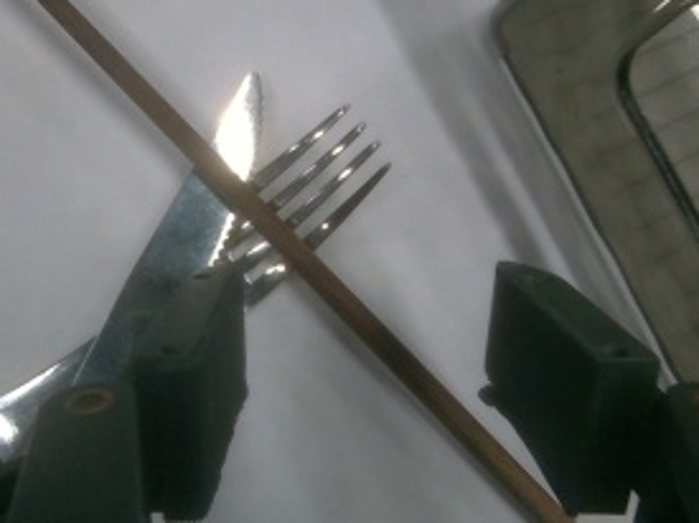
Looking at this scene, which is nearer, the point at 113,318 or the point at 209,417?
the point at 209,417

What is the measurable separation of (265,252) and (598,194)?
3.23 inches

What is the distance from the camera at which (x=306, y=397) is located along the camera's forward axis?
0.421 feet

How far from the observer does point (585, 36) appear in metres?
0.119

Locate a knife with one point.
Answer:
[186, 237]

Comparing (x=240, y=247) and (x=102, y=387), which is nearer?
(x=102, y=387)

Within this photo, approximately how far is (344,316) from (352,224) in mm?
22

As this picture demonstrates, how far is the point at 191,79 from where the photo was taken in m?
0.134

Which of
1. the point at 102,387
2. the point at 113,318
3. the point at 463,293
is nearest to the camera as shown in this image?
the point at 102,387

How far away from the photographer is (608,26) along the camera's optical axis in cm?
11.3

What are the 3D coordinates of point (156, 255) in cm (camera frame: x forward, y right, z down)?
(12.1, -4.3, -0.1)

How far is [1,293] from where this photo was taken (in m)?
0.120

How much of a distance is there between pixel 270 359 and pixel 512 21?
10.2 cm

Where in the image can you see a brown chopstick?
[313, 275]

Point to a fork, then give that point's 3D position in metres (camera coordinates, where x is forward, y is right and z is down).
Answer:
[308, 176], at (0.136, -0.010, -0.021)

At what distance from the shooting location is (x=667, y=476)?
0.065 metres

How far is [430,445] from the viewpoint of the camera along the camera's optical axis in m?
0.132

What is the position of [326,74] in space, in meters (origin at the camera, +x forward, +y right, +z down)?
(0.140, -0.006, -0.047)

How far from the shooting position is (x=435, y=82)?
0.145 m

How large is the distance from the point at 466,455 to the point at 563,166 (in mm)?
78
